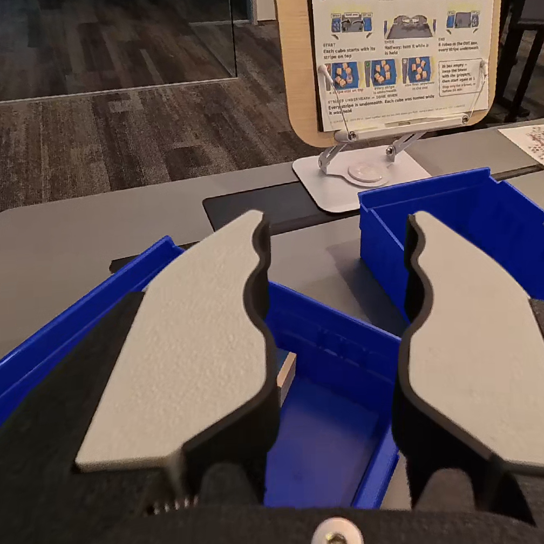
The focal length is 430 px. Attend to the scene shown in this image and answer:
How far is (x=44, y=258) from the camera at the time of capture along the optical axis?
60.3 centimetres

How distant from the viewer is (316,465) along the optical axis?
0.399 meters

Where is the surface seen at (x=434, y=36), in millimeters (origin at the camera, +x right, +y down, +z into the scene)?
(224, -325, 546)

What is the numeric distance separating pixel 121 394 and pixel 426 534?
0.050 meters

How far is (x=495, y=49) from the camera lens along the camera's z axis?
58.2 cm

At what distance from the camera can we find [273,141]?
2.285 meters

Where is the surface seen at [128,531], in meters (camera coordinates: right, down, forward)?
(-0.016, 0.030, 0.056)

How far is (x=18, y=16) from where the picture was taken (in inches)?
150.90

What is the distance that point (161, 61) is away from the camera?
312.5 cm

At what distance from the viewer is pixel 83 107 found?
2.598m

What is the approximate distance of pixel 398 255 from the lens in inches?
18.46

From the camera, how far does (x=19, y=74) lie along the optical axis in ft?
9.606

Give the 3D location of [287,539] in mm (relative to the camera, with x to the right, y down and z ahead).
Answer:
(2, 30, 53)
